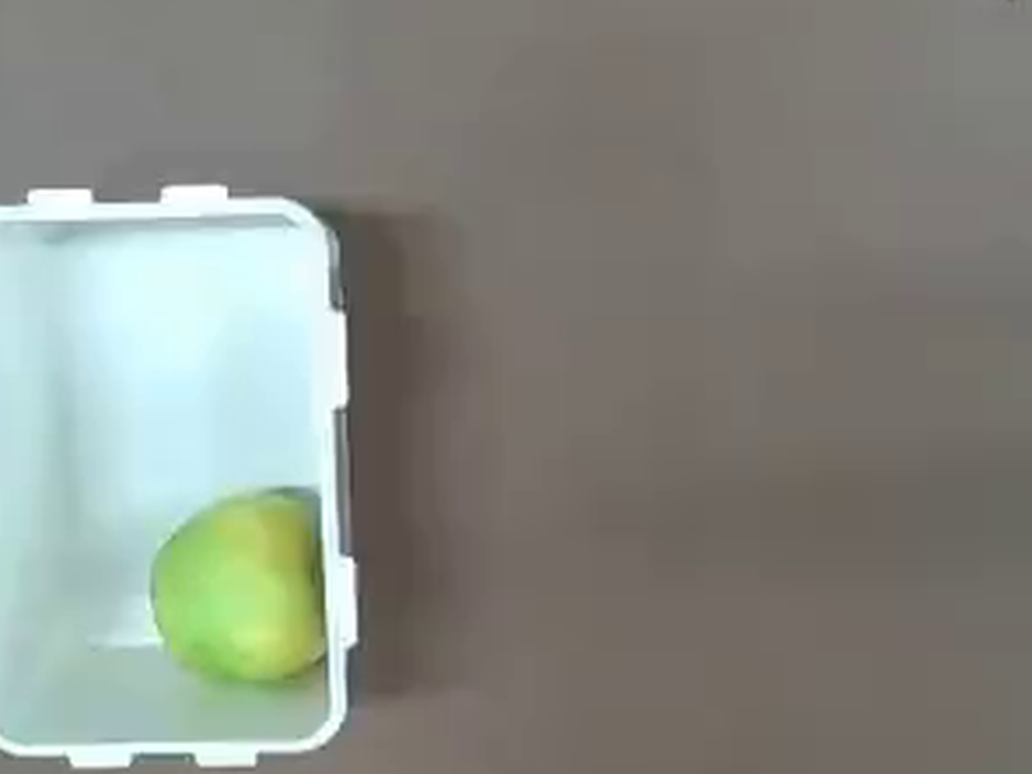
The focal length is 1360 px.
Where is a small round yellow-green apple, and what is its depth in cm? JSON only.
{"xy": [243, 586], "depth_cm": 56.7}
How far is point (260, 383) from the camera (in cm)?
62.0
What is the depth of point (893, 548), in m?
0.631
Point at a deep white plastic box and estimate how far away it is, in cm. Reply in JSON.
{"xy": [138, 481], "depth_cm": 62.8}
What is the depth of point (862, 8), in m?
0.595
